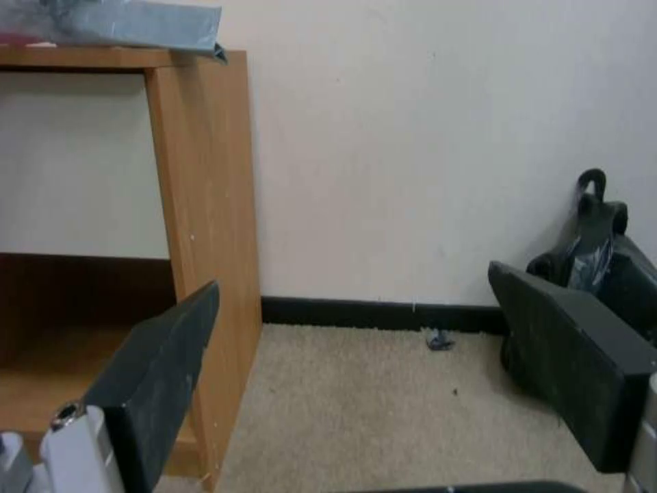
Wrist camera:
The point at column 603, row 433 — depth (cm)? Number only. 7.7
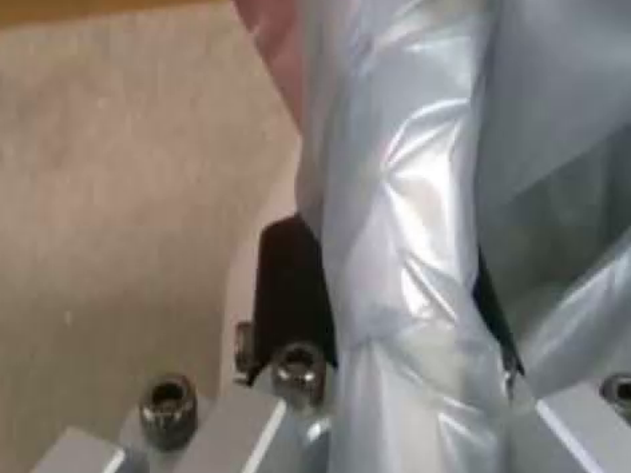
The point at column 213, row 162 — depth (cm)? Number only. 44.1
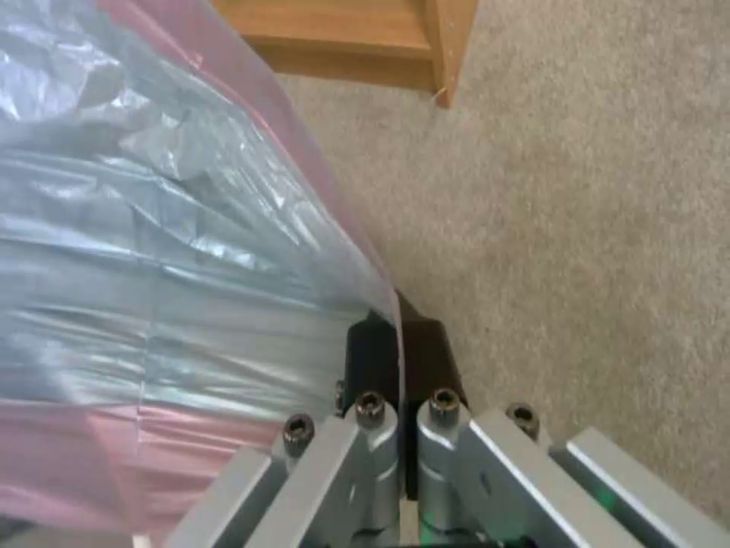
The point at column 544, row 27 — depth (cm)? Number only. 43.3
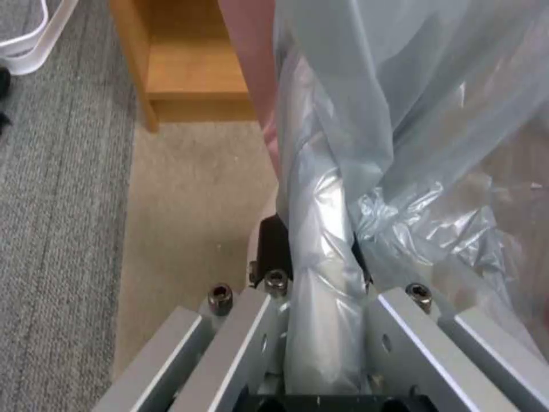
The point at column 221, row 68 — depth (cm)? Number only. 43.9
